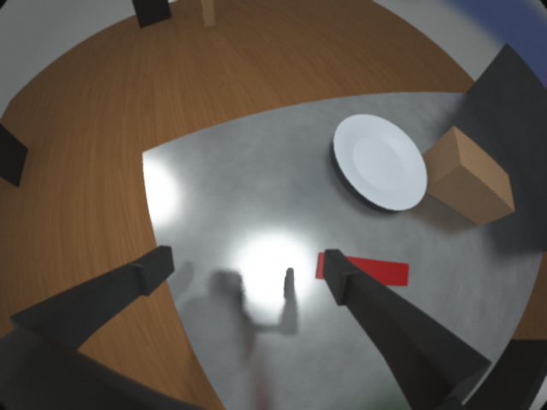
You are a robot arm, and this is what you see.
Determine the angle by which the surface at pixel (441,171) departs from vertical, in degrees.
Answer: 0
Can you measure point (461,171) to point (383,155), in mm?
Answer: 141
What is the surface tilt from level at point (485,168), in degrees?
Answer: 0
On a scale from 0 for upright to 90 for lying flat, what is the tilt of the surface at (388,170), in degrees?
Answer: 90
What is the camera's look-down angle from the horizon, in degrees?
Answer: 70
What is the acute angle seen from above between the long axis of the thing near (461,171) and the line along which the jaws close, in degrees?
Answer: 21
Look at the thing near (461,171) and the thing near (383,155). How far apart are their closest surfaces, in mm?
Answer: 9
